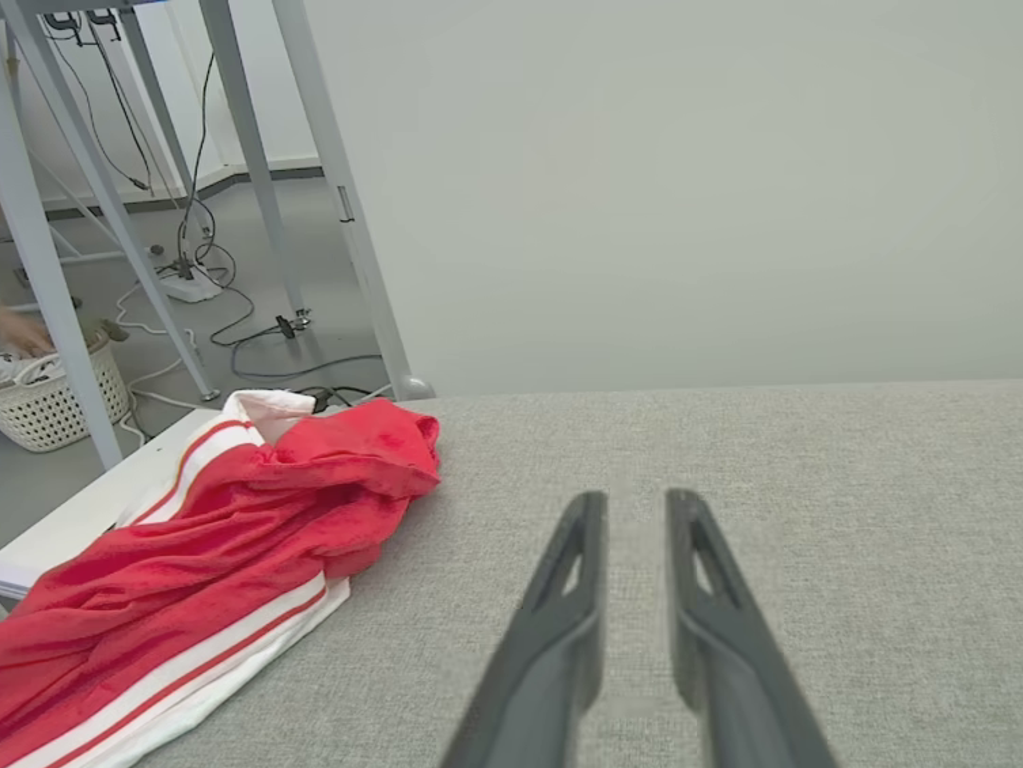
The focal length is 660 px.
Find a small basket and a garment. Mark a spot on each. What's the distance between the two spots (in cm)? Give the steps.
Small basket: pixel (33, 409), depth ≈ 115.3 cm
Garment: pixel (50, 691), depth ≈ 26.7 cm
Difference in the image plane ≈ 82.2 cm
Depth difference = 115.3 − 26.7 = 88.6 cm
Distance = √(difference in the image plane² + depth difference²) = √(82.2² + 88.6²) = 120.9 cm
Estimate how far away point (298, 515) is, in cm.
29.2
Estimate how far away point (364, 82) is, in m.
0.576
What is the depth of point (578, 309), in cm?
68.1
